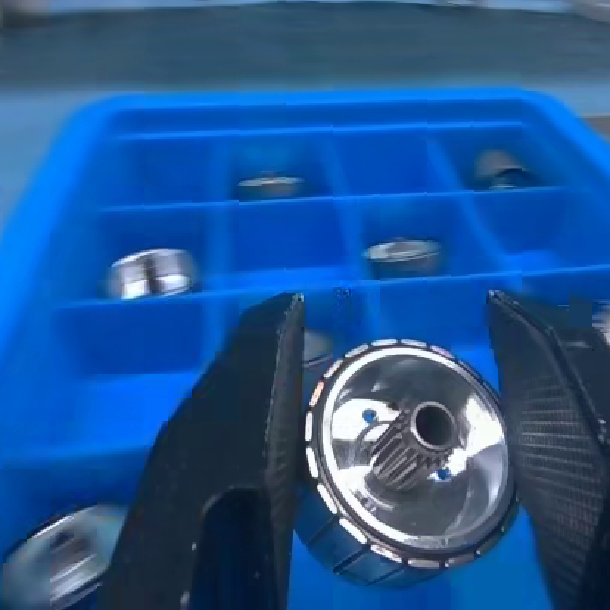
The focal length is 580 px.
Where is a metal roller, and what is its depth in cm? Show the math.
Location: (410, 495)
Endpoints: (306, 457), (510, 472)
Size in pixels = √((510 − 306)² + (472 − 457)²) = 205 px
Real size ≈ 3.4 cm
Depth = focal length × real size ÷ size in pixels = 580 × 3.4 ÷ 205 = 9.6 cm
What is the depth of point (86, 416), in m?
0.185
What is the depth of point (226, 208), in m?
0.232
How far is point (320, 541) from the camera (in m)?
0.091
